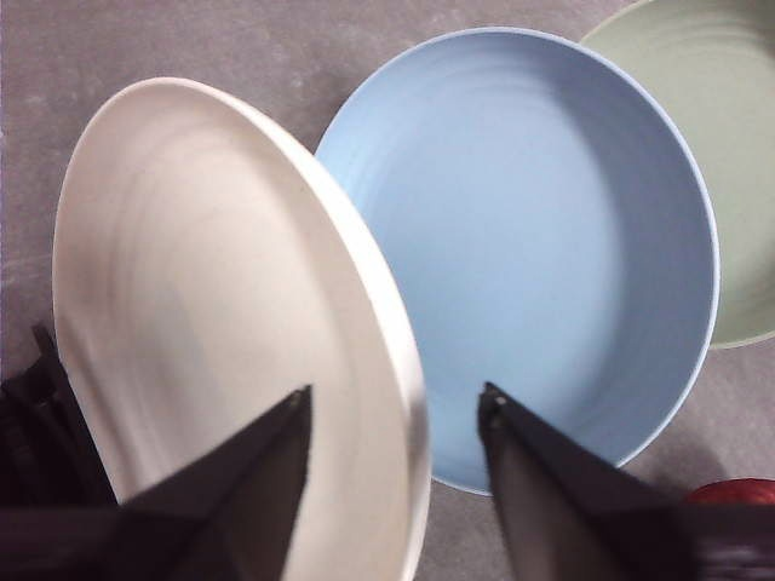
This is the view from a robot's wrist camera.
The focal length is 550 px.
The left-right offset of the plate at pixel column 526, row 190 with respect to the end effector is 2.3 in to the right.
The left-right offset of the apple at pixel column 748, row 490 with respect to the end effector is 7.6 in to the right.
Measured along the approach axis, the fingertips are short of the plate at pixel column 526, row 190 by 5.1 in.
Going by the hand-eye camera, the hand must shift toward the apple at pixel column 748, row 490 down.
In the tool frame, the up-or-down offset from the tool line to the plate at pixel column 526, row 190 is 1.1 in up.
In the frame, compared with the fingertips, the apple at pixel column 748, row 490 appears lower.
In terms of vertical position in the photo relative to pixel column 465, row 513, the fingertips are further up.
